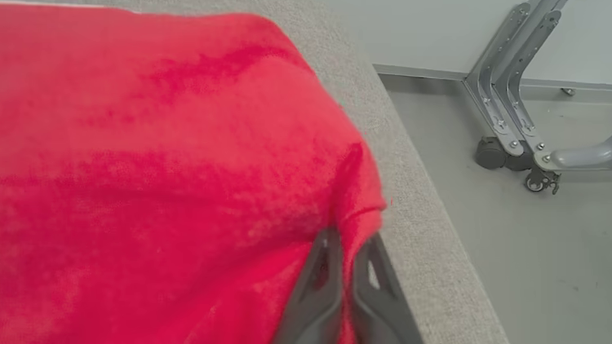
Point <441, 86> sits 83 cm from the camera.
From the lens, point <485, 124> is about 78 cm away.
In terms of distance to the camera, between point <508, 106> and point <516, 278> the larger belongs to point <508, 106>.
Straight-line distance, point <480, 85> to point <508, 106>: 7 cm.
